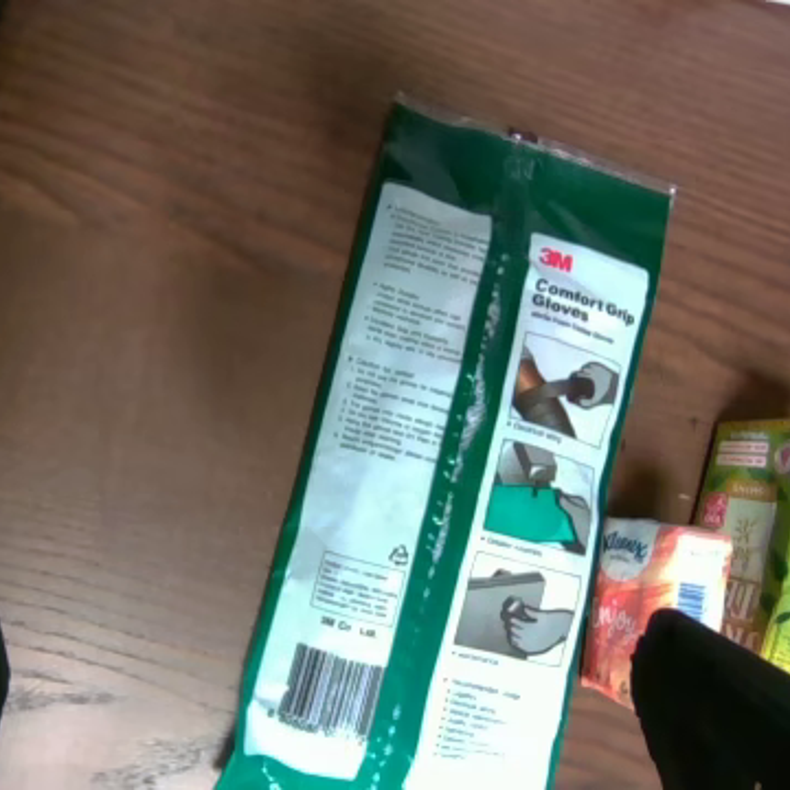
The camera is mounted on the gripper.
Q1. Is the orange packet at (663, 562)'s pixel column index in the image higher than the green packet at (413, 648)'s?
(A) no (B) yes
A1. (B) yes

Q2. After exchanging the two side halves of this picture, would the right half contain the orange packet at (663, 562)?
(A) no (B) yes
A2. (A) no

